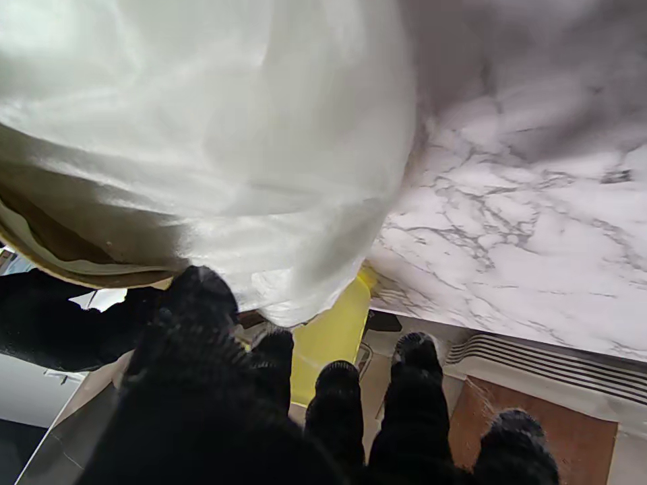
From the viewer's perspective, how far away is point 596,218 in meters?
0.203

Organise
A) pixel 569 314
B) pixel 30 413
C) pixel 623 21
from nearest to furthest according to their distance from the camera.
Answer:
pixel 623 21
pixel 569 314
pixel 30 413

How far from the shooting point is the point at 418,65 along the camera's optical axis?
0.541 feet

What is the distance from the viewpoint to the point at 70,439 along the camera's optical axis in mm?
825

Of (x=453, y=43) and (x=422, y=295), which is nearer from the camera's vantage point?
(x=453, y=43)

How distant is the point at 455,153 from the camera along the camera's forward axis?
0.204m

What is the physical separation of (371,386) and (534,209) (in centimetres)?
39.9

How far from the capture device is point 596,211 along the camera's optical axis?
0.649 ft

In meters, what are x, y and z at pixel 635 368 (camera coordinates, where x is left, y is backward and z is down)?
(-0.319, -0.365, 0.128)

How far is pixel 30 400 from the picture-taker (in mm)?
4262

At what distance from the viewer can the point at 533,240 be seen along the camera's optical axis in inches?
9.65

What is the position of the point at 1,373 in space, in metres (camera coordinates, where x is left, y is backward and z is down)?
(3.648, -4.064, 1.481)

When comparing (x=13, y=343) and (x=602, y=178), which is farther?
(x=13, y=343)

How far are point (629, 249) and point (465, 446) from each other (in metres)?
0.327

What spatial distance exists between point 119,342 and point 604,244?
0.326 m

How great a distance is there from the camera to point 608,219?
0.200 metres

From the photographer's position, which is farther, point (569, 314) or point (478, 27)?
point (569, 314)

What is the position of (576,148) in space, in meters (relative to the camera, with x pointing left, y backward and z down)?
(-0.116, -0.169, -0.043)

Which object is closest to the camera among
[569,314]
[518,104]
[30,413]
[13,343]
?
[518,104]

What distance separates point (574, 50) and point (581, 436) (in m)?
0.408

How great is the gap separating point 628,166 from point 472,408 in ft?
1.237

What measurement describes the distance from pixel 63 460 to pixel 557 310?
1.017m

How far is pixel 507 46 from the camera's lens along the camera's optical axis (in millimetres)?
142
